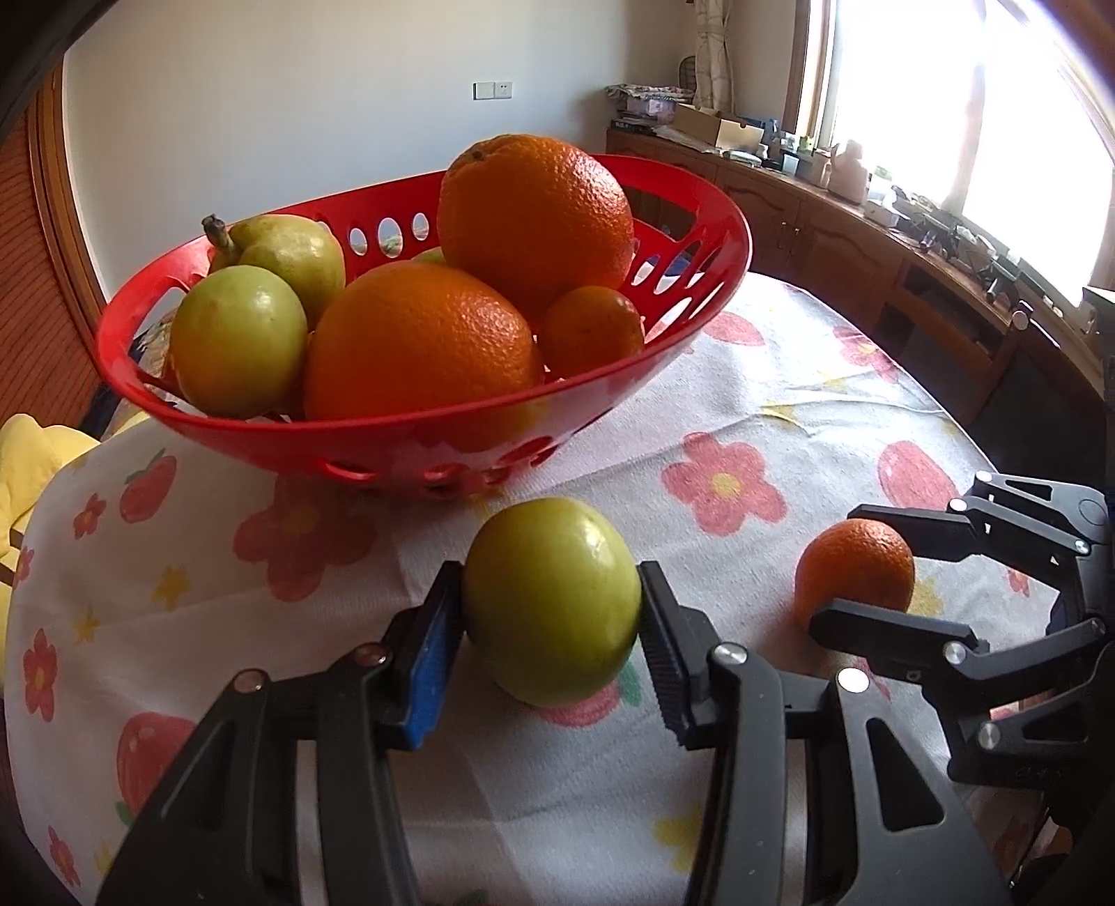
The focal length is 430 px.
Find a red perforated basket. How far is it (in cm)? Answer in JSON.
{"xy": [454, 451], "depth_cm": 8.5}
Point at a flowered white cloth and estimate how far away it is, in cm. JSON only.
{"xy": [566, 800], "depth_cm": 9.5}
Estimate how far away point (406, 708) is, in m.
0.067
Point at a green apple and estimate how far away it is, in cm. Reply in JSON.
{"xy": [551, 577], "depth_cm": 9.3}
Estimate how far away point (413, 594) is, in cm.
13.8
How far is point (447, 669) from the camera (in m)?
0.091
